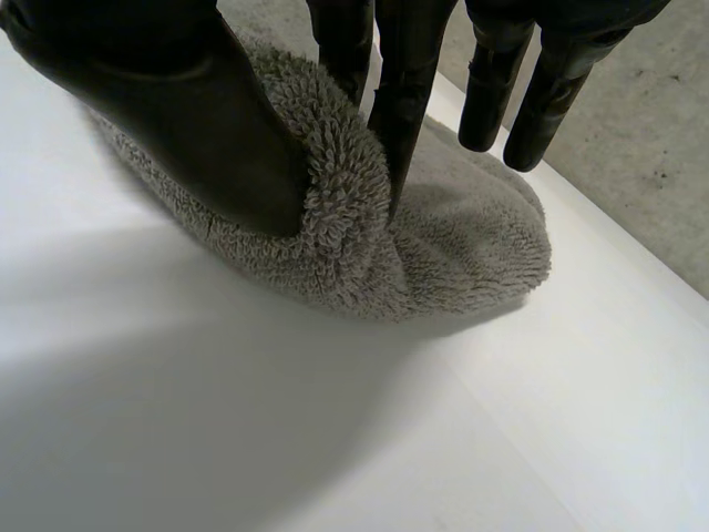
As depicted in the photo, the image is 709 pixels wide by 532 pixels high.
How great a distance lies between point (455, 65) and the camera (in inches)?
27.78

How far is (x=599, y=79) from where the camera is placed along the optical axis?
22.83 inches

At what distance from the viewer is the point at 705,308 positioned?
495 millimetres

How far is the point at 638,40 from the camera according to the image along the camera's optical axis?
54.7cm

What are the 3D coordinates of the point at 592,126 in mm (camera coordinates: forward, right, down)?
(593, 331, -186)

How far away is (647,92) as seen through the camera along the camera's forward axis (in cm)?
54.8

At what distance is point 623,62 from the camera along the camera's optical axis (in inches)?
22.07

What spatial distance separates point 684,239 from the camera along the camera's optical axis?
544 millimetres

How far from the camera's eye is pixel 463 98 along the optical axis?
2.190 feet

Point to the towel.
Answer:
(465, 237)

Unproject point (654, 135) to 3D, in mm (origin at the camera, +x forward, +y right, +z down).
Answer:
(550, 386, -161)
